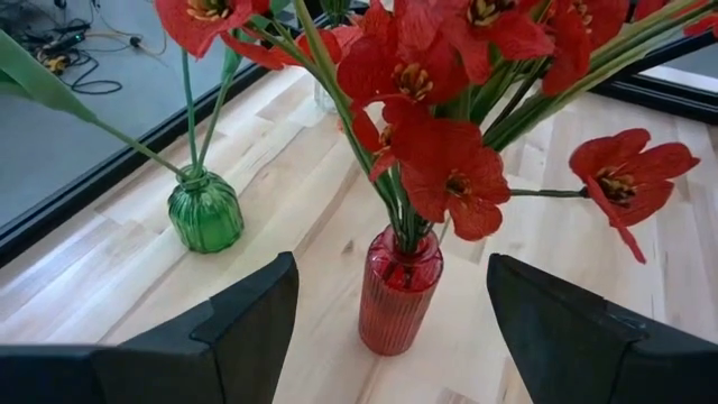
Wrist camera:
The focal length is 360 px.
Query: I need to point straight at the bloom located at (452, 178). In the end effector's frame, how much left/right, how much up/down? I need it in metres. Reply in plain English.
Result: In gripper coordinates, pointing the fingers straight at the bloom located at (452, 178) calls for a shift of 0.017 m right and 0.025 m up.
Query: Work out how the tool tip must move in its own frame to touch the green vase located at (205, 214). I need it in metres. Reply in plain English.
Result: Using the gripper's own axes, the move from the fingertips to the green vase located at (205, 214) is 0.156 m left, 0.068 m down and 0.216 m forward.
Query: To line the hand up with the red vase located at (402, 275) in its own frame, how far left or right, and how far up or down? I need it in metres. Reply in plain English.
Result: In the gripper frame, pointing the fingers straight at the red vase located at (402, 275) calls for a shift of 0.015 m right and 0.065 m down.
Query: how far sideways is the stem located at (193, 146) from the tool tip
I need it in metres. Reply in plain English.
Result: Measured sideways from the fingers, the position of the stem located at (193, 146) is 0.161 m left.
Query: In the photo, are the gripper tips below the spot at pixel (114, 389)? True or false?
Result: False.
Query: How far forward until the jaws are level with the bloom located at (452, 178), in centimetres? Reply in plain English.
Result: The axial distance from the jaws to the bloom located at (452, 178) is 1.0 cm.
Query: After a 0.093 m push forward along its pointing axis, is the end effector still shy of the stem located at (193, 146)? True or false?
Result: true
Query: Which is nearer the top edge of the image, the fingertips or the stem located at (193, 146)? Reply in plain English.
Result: The stem located at (193, 146) is nearer the top of the image than the fingertips.
